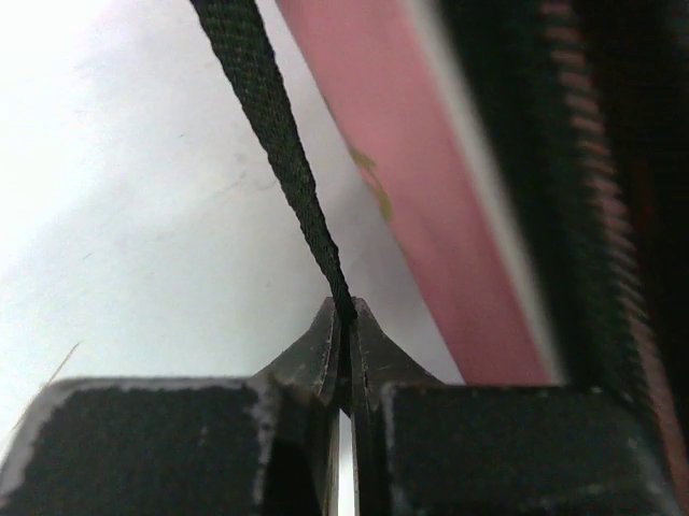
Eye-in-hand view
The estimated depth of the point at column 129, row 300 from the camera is 134 mm.
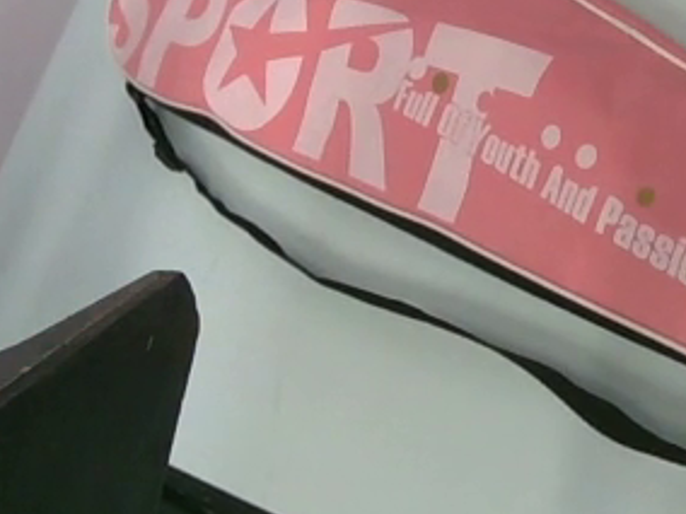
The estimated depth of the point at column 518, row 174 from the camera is 460 mm.
